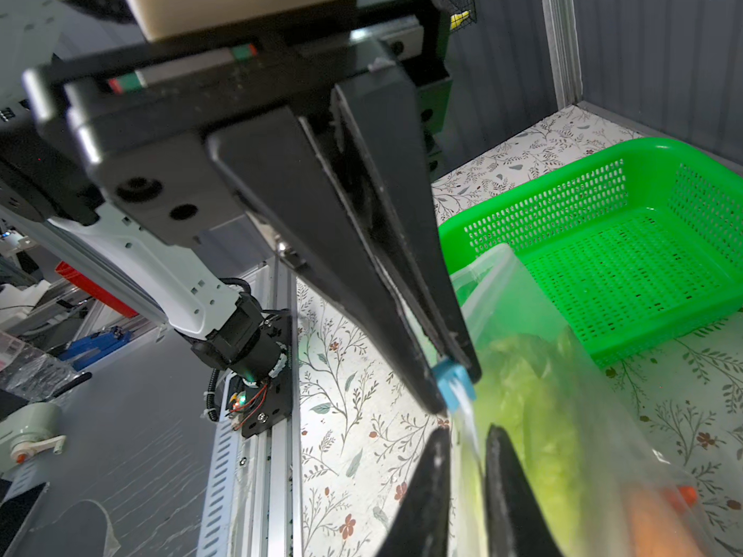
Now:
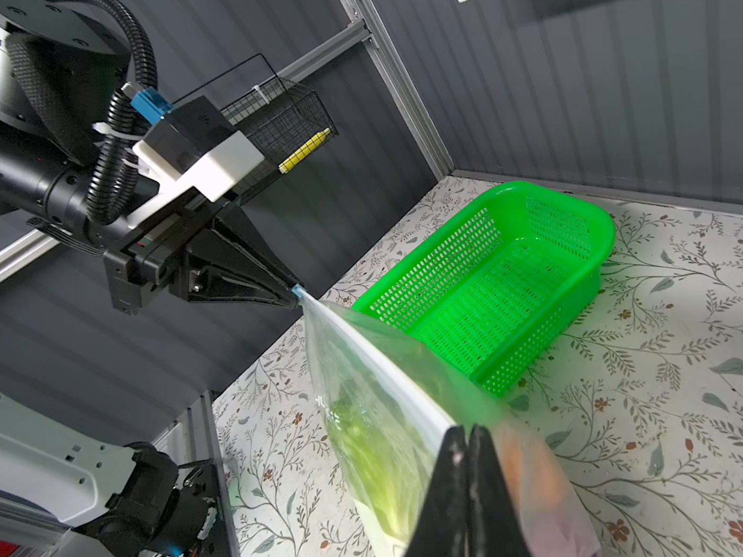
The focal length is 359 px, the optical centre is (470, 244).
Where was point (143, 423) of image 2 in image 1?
[240, 254]
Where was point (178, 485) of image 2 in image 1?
[259, 325]
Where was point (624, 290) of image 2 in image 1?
out of view
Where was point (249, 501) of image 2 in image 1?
[314, 362]
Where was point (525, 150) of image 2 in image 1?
[685, 102]
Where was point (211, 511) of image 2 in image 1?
[283, 356]
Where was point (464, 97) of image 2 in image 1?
[632, 13]
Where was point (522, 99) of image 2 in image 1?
[714, 34]
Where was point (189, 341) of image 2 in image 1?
hidden
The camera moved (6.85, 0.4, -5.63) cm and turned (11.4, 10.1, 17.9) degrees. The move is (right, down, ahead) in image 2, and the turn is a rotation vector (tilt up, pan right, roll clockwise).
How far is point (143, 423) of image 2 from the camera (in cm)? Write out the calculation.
In image 1: (240, 254)
Lens distortion: small, but non-square pixels can throw off triangulation
Depth ~ 69.2 cm
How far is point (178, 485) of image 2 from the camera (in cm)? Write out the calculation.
In image 1: (259, 325)
Lens distortion: small, but non-square pixels can throw off triangulation
Depth ~ 57.3 cm
